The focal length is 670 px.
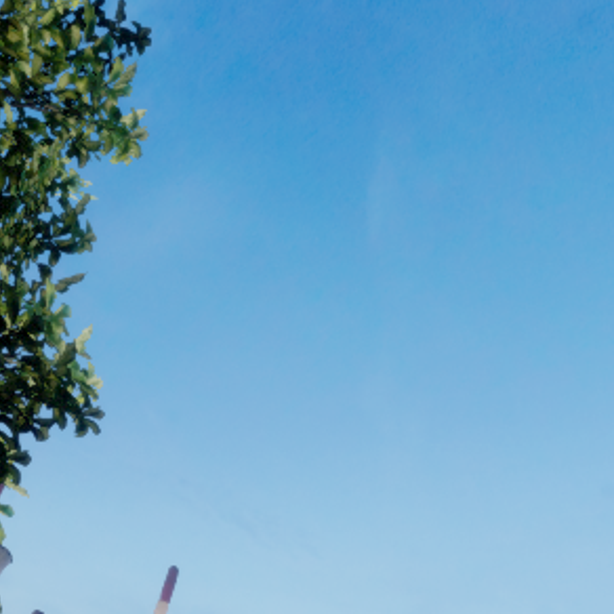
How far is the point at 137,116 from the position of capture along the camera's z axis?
6.19 m

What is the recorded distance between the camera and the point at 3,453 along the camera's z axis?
164 inches

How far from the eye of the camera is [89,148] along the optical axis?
20.0 feet

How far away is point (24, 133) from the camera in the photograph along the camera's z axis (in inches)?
234

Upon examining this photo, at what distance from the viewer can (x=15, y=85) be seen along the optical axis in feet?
18.0
